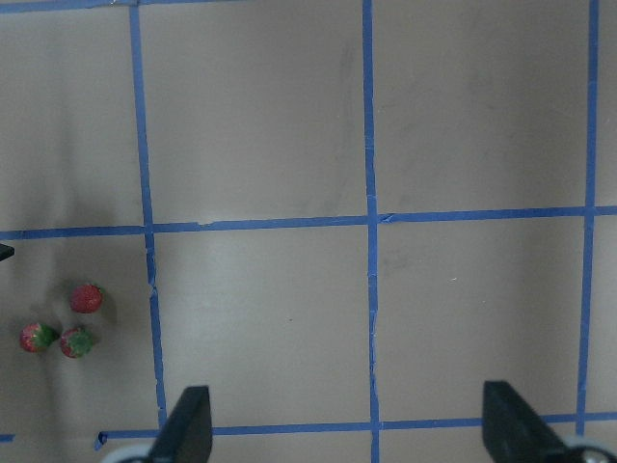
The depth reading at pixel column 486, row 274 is 19.3 in.
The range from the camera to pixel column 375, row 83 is 18.5 in.
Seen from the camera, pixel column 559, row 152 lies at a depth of 18.8 in.
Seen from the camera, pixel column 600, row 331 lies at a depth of 19.6 in.
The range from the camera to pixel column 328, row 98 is 18.6 in.
